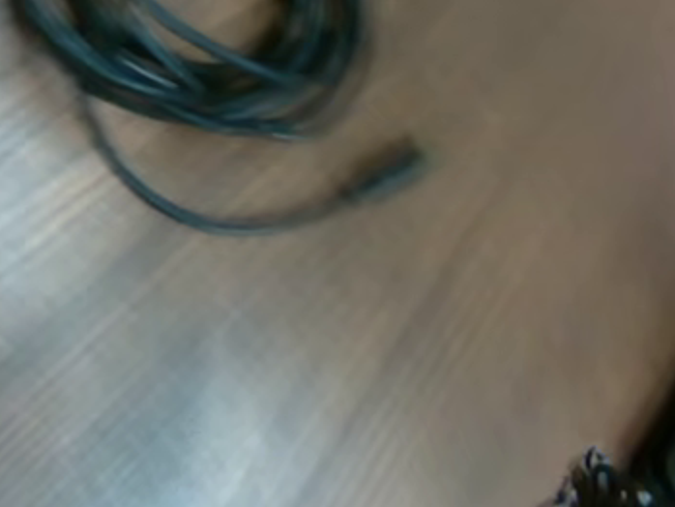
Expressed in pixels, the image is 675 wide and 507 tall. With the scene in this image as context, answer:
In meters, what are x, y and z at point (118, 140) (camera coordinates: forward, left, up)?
(0.198, 0.071, 0.036)

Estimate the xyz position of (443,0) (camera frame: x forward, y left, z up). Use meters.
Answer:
(0.282, -0.045, 0.110)

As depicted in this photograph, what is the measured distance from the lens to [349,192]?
0.837 feet

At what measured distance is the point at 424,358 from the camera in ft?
0.930

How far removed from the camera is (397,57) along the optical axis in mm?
267

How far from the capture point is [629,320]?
0.382 meters

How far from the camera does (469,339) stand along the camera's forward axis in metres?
0.300

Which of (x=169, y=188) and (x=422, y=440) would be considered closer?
(x=169, y=188)

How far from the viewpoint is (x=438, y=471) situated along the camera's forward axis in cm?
29.2

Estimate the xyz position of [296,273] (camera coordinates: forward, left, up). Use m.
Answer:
(0.241, 0.016, -0.008)

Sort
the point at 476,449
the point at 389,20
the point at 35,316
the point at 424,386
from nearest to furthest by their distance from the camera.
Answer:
the point at 35,316
the point at 389,20
the point at 424,386
the point at 476,449

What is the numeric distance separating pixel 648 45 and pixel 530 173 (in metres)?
0.129

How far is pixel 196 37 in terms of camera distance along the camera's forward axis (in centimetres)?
20.9

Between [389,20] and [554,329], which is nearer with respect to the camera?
[389,20]

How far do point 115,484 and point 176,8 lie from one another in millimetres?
161

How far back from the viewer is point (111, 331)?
0.198 metres

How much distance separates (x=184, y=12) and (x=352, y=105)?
7.6 cm

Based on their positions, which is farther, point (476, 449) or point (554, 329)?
point (554, 329)

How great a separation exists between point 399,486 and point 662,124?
0.883ft

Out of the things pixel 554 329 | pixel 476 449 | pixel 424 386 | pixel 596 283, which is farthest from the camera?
pixel 596 283

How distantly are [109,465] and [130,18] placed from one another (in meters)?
0.146

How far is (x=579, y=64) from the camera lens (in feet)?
1.122

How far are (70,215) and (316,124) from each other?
100 mm
